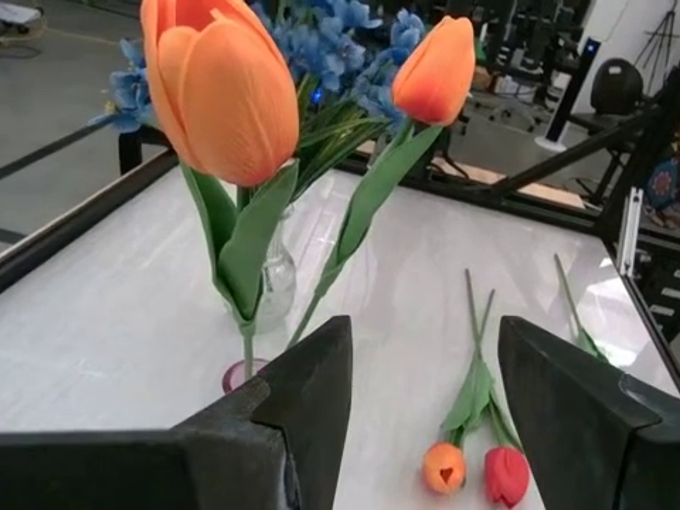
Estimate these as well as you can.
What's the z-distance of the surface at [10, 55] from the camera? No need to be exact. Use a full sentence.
In camera coordinates, the surface at [10, 55] has a depth of 3289 mm.
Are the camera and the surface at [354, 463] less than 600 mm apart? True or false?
true
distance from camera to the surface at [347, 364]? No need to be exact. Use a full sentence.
The estimated depth of the surface at [347, 364] from the camera is 96 mm.
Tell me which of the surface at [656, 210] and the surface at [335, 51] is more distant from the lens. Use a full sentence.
Of the surface at [656, 210] and the surface at [335, 51], the one sitting further away is the surface at [656, 210].
